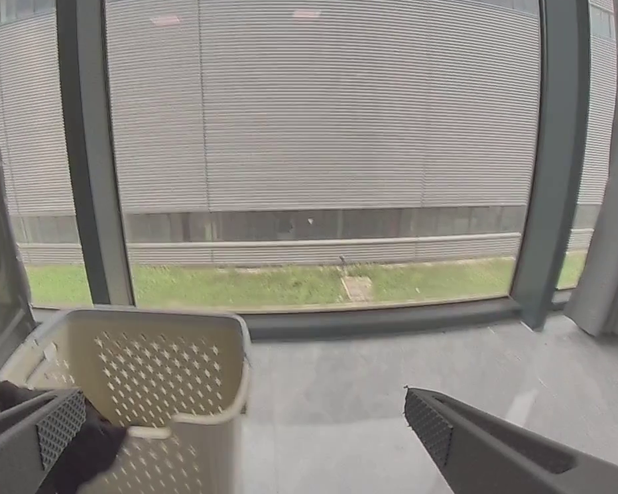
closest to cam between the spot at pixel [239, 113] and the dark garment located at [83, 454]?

the dark garment located at [83, 454]

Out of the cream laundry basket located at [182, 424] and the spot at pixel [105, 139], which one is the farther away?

the spot at pixel [105, 139]

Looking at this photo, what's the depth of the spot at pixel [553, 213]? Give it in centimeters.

109.1 cm

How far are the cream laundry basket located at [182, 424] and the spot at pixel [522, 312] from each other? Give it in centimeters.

129.7 cm

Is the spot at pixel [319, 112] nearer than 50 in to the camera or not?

yep

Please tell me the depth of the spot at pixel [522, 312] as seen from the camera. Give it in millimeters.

1250 mm

